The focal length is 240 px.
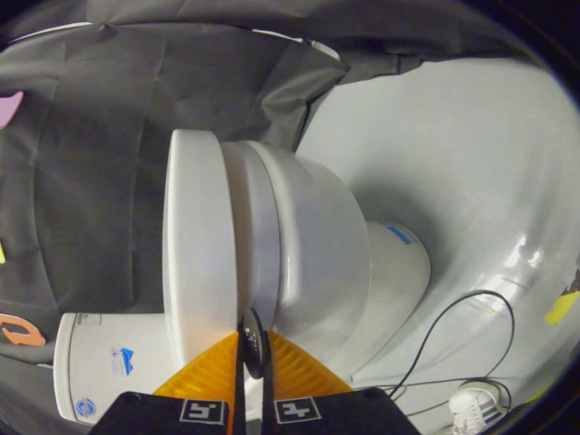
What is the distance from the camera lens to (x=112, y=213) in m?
0.713

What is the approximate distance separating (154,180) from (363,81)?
0.821 metres

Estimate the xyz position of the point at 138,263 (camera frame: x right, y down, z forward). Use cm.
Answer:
(-61.9, 21.0, 84.2)

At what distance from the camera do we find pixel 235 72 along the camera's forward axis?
683 mm

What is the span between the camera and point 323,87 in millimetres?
768

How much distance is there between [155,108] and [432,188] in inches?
33.31

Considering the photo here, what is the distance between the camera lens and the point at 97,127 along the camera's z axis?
1.853 feet

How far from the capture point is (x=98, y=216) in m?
0.682

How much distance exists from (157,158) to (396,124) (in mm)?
765

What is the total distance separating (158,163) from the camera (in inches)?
29.89

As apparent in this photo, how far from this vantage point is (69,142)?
0.514 meters

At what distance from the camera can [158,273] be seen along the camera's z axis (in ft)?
2.997

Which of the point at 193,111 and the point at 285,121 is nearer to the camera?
the point at 193,111

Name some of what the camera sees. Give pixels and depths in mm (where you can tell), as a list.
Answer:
- tank [105,365]: 285 mm
- lid [199,240]
- pale shiny floor [482,188]
- seat [254,225]
- thin black cable [426,338]
- white shoe [471,410]

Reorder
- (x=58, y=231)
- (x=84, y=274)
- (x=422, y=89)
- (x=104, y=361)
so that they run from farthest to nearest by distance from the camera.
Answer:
(x=84, y=274) > (x=58, y=231) > (x=422, y=89) > (x=104, y=361)

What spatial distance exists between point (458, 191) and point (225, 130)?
30.34 inches

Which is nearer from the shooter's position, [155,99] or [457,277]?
[457,277]

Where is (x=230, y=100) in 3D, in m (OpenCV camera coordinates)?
(-0.194, -0.487, 0.757)
